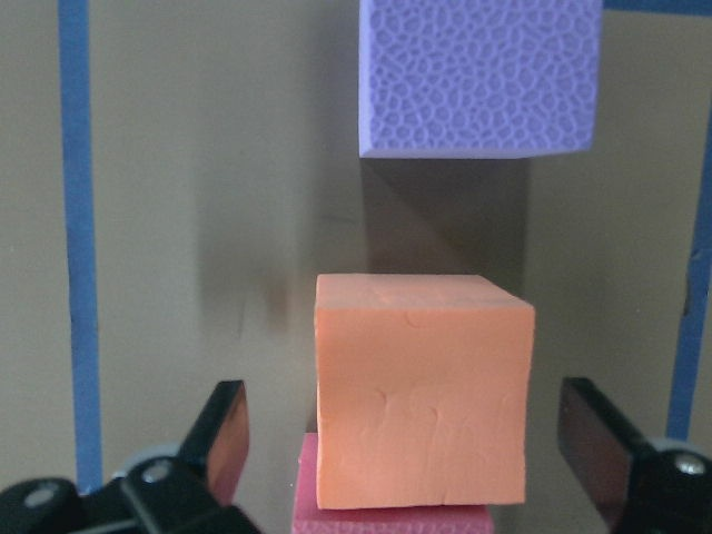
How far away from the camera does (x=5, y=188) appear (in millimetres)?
189

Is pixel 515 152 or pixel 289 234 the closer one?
pixel 515 152

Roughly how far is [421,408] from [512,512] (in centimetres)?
10.9

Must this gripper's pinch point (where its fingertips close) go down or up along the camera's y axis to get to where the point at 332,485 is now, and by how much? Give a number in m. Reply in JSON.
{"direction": "down", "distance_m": 0.023}

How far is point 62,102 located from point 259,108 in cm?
7.0

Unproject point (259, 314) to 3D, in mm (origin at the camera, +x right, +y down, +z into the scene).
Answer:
(-41, 19, 201)

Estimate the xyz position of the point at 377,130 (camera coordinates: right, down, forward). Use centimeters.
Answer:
(0.3, -3.4, 13.1)

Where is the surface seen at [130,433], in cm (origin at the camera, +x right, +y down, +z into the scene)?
(-9.2, 6.6, 20.5)

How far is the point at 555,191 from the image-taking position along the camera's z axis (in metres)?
0.20

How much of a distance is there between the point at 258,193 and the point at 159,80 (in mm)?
53

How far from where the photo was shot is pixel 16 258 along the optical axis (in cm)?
19.3

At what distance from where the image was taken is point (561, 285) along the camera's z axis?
8.10 inches

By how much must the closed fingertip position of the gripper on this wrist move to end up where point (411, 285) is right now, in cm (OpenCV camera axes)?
(0.4, -3.2, 1.7)

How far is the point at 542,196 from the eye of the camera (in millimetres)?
201

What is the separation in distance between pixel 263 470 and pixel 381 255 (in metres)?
0.10

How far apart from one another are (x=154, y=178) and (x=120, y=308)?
0.168 feet

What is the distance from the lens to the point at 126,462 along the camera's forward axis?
203 millimetres

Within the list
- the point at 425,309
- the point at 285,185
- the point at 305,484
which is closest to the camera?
the point at 425,309

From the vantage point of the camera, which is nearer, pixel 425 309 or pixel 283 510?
pixel 425 309

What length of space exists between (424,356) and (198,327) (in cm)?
9.9

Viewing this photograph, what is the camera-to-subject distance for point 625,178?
0.660 ft

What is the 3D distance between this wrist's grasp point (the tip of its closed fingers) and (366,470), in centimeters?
2.5

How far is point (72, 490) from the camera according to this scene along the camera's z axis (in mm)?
97

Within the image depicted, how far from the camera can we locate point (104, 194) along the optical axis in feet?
0.63

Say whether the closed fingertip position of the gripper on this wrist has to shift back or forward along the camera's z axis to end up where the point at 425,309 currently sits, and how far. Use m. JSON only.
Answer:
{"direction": "back", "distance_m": 0.019}

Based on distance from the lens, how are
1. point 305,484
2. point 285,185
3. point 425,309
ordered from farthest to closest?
point 285,185 → point 305,484 → point 425,309

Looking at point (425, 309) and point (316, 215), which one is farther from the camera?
point (316, 215)
